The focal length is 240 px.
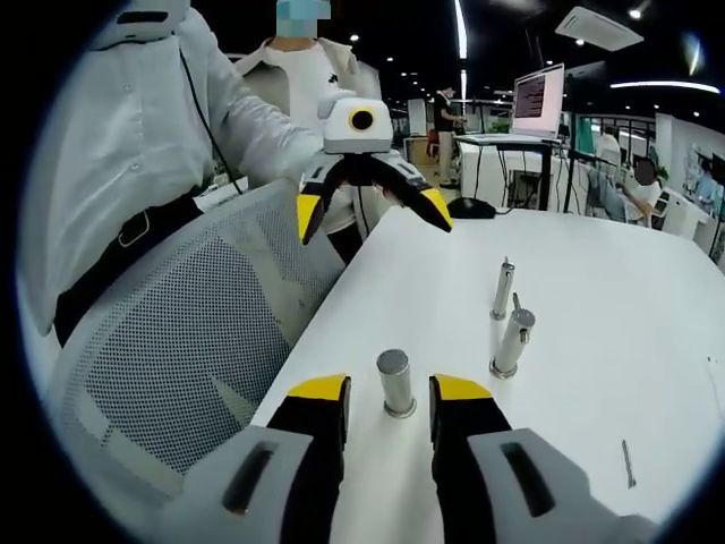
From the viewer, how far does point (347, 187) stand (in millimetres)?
600

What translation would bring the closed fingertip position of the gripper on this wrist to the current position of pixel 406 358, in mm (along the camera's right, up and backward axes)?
(12, 11, -8)

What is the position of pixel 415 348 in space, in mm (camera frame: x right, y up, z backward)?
(35, -73, -219)

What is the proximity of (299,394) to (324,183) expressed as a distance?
0.186 meters

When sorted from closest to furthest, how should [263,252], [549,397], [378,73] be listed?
1. [549,397]
2. [263,252]
3. [378,73]

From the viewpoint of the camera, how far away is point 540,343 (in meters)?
0.192

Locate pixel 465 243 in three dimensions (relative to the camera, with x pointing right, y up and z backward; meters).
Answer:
(0.144, 0.049, -0.382)

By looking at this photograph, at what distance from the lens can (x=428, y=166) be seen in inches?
176.13

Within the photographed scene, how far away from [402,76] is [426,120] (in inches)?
47.68

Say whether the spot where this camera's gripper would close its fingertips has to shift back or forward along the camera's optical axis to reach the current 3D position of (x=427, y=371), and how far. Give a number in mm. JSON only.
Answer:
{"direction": "forward", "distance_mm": 70}

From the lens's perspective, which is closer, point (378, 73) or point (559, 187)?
point (559, 187)

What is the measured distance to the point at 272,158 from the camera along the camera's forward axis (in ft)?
1.030

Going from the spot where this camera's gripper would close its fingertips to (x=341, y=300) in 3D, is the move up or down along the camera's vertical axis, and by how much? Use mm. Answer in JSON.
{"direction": "up", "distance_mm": 26}

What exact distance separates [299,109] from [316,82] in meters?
0.094

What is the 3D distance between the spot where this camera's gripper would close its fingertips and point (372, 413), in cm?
6.6

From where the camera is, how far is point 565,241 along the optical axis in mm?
345

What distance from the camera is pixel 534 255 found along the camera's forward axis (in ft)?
1.062

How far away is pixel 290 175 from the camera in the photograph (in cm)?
31.8

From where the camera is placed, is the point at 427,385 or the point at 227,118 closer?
the point at 427,385

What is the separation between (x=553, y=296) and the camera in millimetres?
242

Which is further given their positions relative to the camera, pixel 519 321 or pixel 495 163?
pixel 495 163

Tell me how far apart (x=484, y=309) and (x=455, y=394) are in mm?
184

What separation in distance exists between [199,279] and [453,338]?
0.881 feet

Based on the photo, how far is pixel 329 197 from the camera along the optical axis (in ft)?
0.737

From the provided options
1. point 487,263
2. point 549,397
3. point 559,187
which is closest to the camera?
point 549,397

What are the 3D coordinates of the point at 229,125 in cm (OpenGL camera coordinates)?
(-24.8, 24.4, -28.2)

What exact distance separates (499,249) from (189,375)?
442 mm
